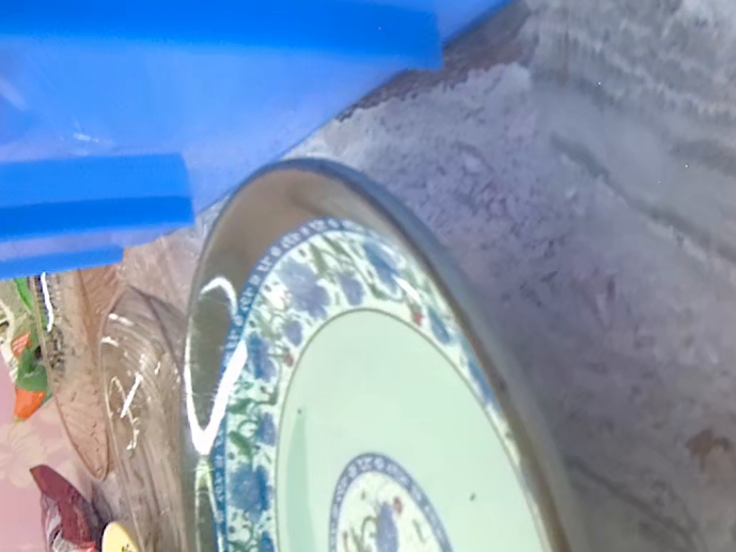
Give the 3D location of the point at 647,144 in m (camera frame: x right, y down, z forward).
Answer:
(0.045, -0.020, 0.111)

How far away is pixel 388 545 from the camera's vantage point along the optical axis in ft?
0.48

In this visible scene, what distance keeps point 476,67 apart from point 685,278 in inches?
2.50

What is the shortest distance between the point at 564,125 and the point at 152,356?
0.30 metres

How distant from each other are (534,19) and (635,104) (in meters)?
0.03

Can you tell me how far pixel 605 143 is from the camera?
0.394 feet

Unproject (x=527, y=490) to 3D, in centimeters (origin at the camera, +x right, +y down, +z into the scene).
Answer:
(1.8, 2.3, 7.9)

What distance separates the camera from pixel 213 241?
0.17 metres

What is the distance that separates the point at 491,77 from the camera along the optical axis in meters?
0.14

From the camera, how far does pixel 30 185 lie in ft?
0.71

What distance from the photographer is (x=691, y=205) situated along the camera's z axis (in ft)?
0.34

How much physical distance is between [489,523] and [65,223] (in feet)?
0.54

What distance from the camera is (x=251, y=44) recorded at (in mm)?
117

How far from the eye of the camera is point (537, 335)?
0.14 meters

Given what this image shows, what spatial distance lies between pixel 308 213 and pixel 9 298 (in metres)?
0.55

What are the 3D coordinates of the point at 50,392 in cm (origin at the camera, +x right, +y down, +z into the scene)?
(-21.9, 8.4, 63.9)

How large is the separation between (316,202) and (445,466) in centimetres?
4.8

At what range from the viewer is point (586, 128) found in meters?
0.12
